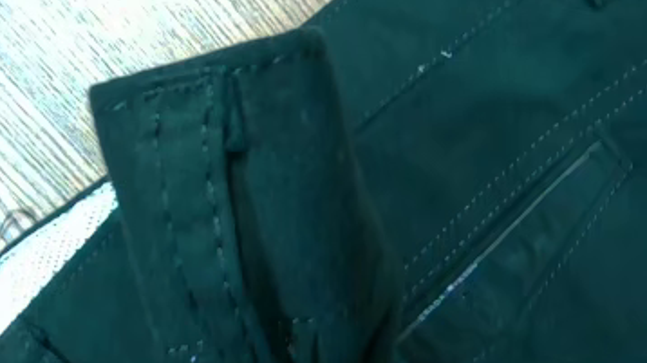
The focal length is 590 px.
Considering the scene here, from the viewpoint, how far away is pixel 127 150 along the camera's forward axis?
0.278 feet

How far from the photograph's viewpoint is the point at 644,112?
0.200 metres

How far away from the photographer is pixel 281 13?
191 mm

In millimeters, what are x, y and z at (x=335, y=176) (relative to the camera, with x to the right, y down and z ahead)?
(2, -1, 92)

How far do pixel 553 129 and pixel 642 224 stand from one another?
4.8 centimetres

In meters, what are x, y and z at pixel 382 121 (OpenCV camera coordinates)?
(0.018, -0.018, 0.184)

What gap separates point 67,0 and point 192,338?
0.447ft

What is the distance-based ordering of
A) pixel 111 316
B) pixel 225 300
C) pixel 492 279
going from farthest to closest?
pixel 492 279 > pixel 111 316 > pixel 225 300

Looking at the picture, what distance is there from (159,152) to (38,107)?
11.6 cm

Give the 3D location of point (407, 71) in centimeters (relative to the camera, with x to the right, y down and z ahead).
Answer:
(2.6, -3.4, 18.6)

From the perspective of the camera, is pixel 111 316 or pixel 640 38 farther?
pixel 640 38

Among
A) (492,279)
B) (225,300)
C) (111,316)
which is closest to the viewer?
(225,300)

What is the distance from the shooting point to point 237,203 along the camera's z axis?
86mm

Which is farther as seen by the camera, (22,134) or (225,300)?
(22,134)

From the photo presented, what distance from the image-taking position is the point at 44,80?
0.589 ft

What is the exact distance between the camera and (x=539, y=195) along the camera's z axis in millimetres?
195

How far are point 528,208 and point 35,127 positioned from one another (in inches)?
6.27

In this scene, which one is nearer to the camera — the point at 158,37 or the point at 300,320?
the point at 300,320

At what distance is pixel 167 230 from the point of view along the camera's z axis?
0.085 m

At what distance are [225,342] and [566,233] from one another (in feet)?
0.480

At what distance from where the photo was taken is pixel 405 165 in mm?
185

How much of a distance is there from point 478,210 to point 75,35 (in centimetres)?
13.8

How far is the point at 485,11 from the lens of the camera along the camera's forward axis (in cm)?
18.9
